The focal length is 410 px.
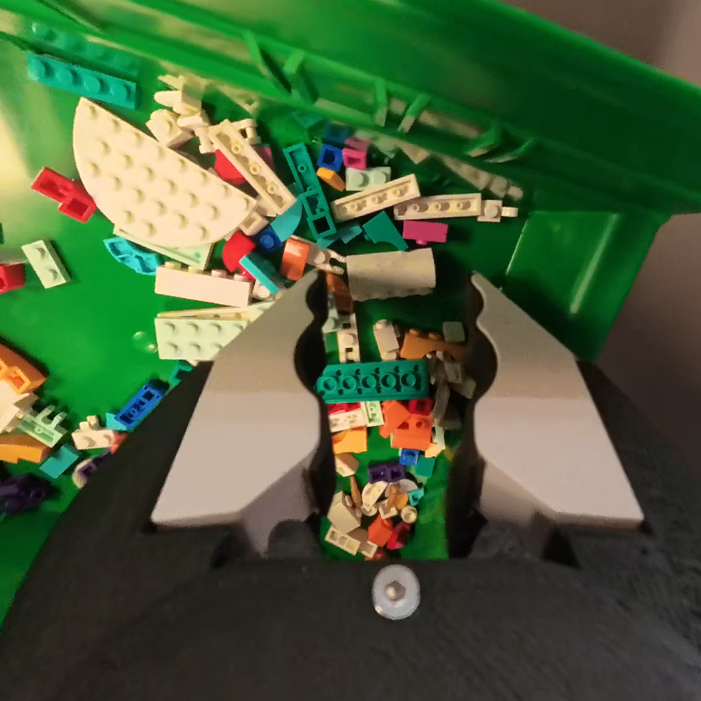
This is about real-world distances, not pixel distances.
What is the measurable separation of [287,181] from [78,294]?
90mm

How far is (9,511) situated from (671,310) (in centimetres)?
29.6

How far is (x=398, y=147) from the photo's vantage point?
0.110 meters

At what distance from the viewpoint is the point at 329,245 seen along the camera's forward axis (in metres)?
0.154

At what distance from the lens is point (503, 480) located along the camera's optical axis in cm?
6.8

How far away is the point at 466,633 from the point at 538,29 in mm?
73

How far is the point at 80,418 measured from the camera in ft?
0.613

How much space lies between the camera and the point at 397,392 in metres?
0.165

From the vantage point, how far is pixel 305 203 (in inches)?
5.52

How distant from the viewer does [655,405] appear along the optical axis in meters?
0.176

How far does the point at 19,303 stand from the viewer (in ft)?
0.553

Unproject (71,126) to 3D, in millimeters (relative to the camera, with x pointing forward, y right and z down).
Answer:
(143, -92, -77)

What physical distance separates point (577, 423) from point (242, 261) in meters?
0.115

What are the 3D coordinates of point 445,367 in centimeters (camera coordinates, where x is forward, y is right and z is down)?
(16.2, 4.0, 0.6)

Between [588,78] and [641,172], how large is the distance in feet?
0.108

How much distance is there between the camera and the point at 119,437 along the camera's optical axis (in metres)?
0.185

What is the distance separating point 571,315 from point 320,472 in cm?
8.6

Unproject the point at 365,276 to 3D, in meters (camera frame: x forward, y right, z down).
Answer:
(0.152, 0.007, -0.029)
